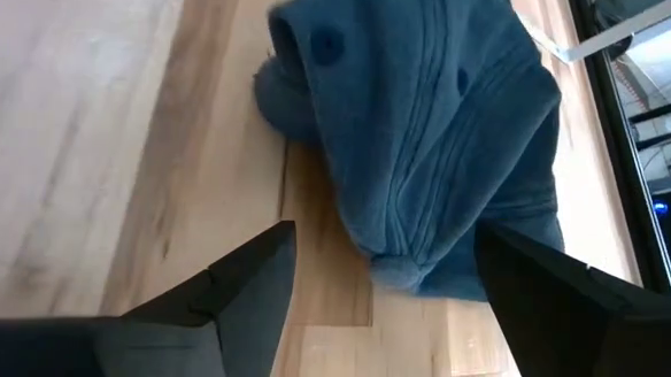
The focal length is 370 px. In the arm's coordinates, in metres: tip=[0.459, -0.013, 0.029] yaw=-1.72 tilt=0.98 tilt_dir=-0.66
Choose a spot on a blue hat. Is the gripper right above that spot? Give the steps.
Blue hat: pixel (403, 83)
Going straight down, the gripper lands at: (375, 238)
Error right in the image ≈ -0.012 m, ignoring height (the point only appears right of the landing spot because of the viewpoint)
Error up in the image ≈ 0.036 m
Image right, in the arm's axes = (cos(yaw), sin(yaw)) = (cos(-1.72), sin(-1.72)) = (-0.149, -0.989)
Image up, in the arm's axes = (-sin(yaw), cos(yaw)) = (0.989, -0.149)
Move = error right * image right + error up * image up = -0.012 * (-0.149, -0.989) + 0.036 * (0.989, -0.149) = (0.037, 0.007) m
Target = tip + move = (0.459, -0.013) + (0.037, 0.007) = (0.496, -0.006) m
Length of the move = sqrt(0.037^2 + 0.007^2) = 0.038 m
Lined up (within 0.02 m)? 0.038 >= 0.02, so no
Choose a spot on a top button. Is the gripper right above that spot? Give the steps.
Top button: pixel (328, 38)
Going straight down, the gripper lands at: (375, 238)
Error right in the image ≈ -0.037 m
Error up in the image ≈ 0.038 m
Image right, in the arm's axes = (cos(yaw), sin(yaw)) = (cos(-1.72), sin(-1.72)) = (-0.149, -0.989)
Image up, in the arm's axes = (-sin(yaw), cos(yaw)) = (0.989, -0.149)
Move = error right * image right + error up * image up = -0.037 * (-0.149, -0.989) + 0.038 * (0.989, -0.149) = (0.043, 0.031) m
Target = tip + move = (0.459, -0.013) + (0.043, 0.031) = (0.502, 0.018) m
Length of the move = sqrt(0.043^2 + 0.031^2) = 0.053 m
Lined up (within 0.02 m)? 0.053 >= 0.02, so no
